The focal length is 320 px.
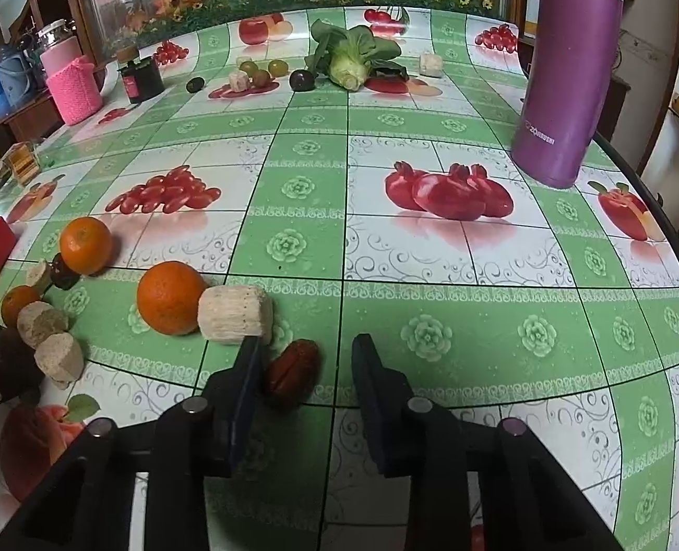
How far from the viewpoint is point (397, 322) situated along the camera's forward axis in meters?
0.14

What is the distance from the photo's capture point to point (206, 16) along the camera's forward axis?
85.0 centimetres

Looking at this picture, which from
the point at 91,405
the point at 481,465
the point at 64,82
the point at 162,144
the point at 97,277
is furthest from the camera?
the point at 64,82

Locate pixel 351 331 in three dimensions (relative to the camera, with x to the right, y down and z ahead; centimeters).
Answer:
(0.5, 2.3, 13.4)

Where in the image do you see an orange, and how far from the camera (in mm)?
(170, 297), 113 mm

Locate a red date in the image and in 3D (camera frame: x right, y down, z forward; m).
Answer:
(292,371), at (-0.016, 0.034, 0.110)

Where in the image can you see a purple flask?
[569, 57]

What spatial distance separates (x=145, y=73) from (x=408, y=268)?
0.43 m

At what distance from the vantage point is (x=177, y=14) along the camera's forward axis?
812 millimetres

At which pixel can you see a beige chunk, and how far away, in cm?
[235, 315], 11.4 cm

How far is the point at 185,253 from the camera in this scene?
16.1cm

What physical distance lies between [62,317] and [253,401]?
12.6 centimetres

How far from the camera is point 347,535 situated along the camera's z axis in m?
0.08

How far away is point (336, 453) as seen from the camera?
0.334 feet

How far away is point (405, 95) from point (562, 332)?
274 millimetres

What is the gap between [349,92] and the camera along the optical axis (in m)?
0.30

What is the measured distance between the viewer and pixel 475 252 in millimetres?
161

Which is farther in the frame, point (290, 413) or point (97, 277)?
point (97, 277)

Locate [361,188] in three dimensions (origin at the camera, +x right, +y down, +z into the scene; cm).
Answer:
(1.4, -5.3, 19.2)

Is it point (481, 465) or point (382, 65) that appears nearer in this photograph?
point (481, 465)

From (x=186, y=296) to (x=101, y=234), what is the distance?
0.280ft
